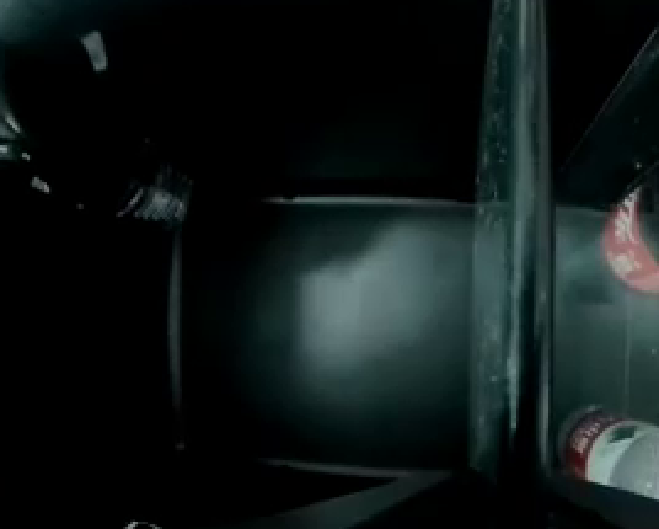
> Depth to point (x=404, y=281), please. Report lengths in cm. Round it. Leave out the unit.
38
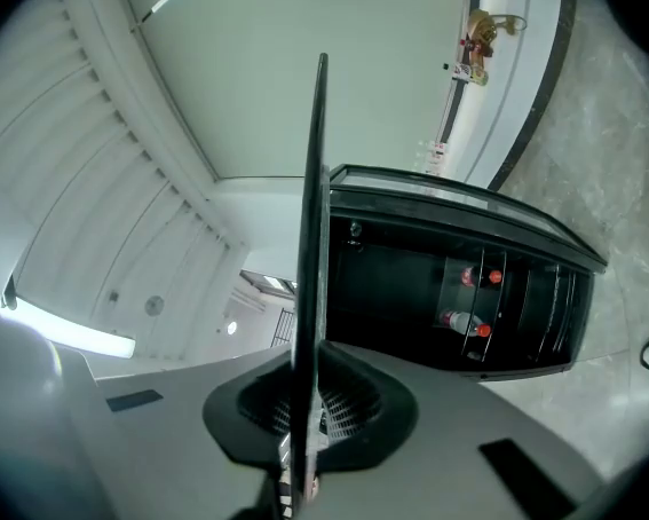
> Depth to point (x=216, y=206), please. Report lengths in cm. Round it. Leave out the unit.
204
